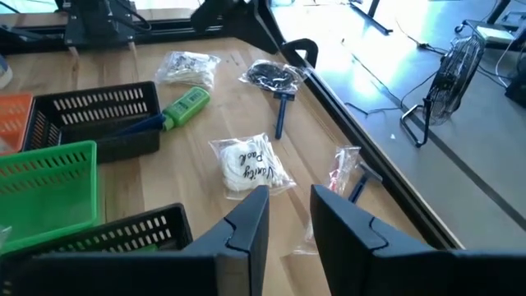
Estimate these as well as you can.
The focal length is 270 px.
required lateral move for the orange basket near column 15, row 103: left
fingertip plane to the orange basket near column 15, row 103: 0.25 m
